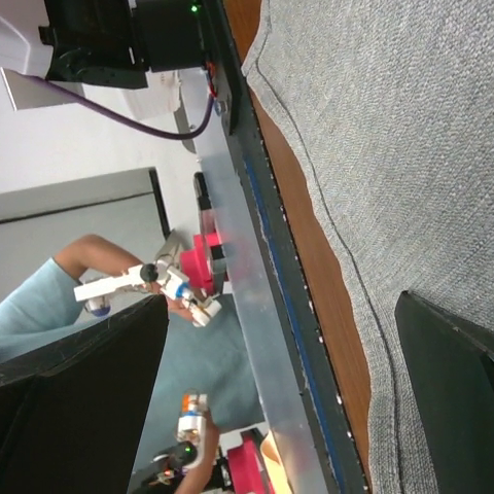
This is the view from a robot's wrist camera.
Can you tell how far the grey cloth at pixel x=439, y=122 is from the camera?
Roughly 10.9 cm.
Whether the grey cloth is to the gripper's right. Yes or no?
Yes.
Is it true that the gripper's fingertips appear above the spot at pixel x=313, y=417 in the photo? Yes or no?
Yes.
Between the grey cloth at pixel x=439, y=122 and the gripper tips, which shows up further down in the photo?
The gripper tips.
